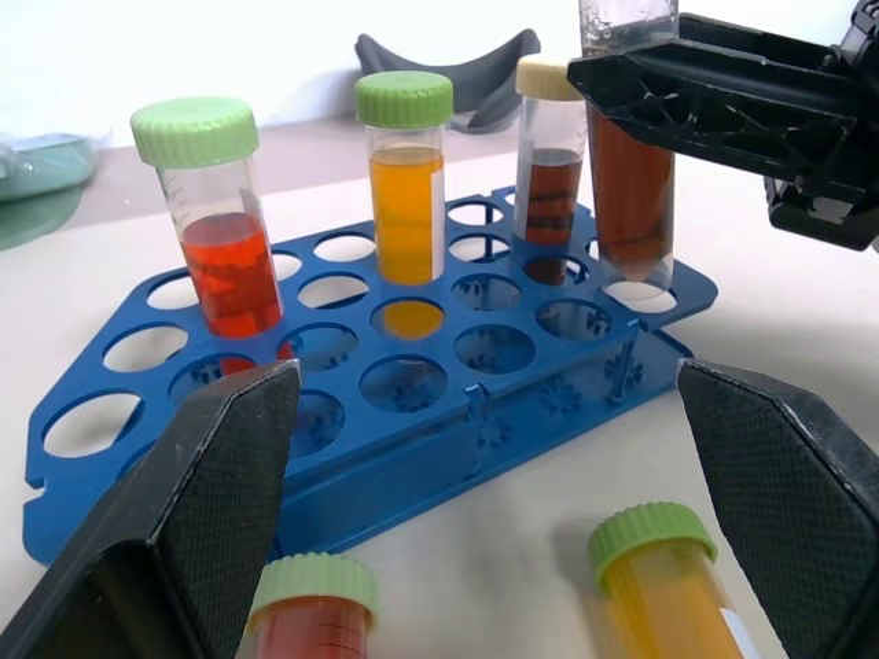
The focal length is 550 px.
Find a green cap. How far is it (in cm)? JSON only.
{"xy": [181, 133], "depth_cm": 15.1}
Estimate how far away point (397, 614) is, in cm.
15.9
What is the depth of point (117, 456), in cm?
15.2
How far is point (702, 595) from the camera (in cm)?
13.4
